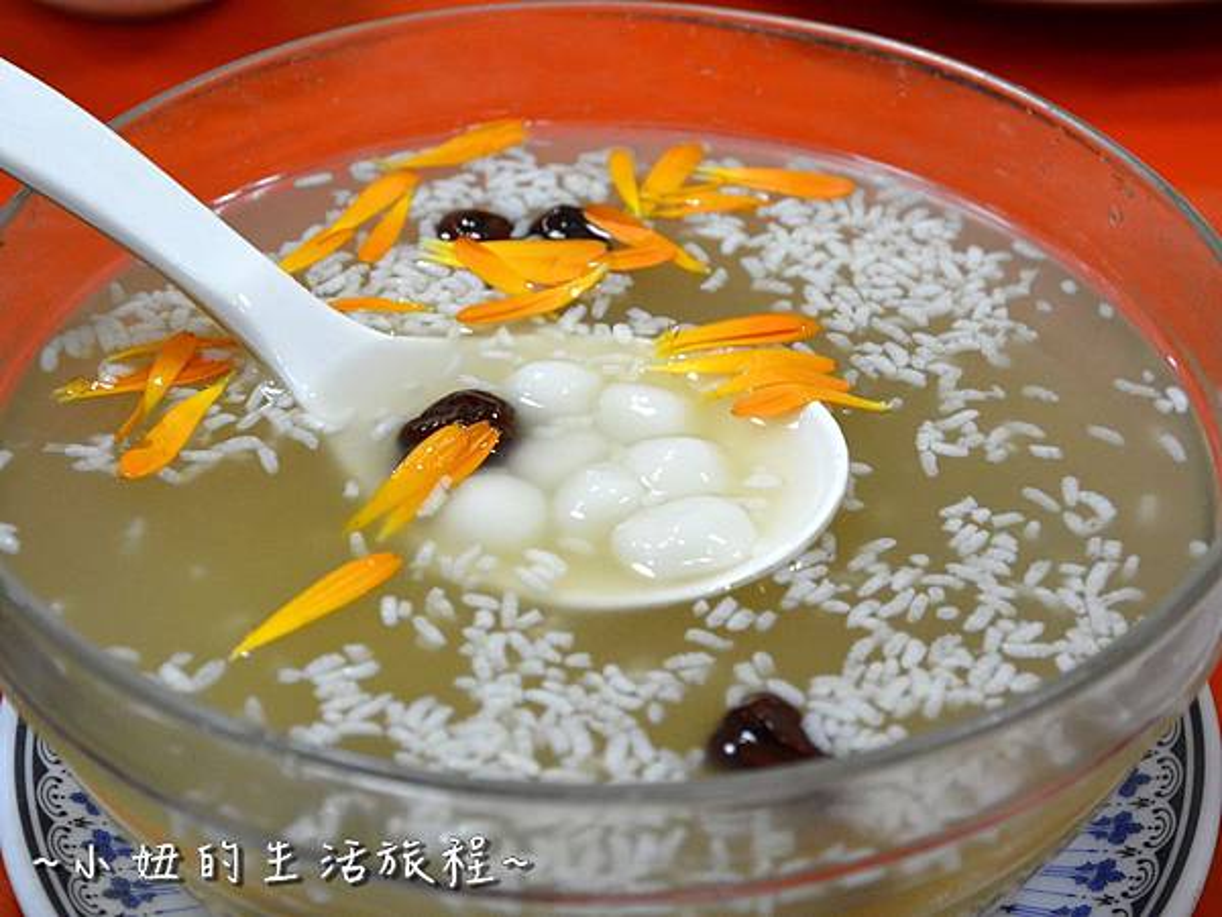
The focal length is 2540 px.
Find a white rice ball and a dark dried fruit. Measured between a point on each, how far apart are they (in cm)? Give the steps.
White rice ball: pixel (685, 538), depth: about 41.1 cm
Dark dried fruit: pixel (760, 736), depth: about 37.7 cm
Offset across the image: about 3.0 cm
Depth offset = 41.1 - 37.7 = 3.4 cm
Distance = sqrt(offset across the image^2 + depth offset^2) = sqrt(3.0^2 + 3.4^2) = 4.5 cm
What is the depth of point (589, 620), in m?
0.40
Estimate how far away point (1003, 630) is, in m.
0.40
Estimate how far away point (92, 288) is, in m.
0.47
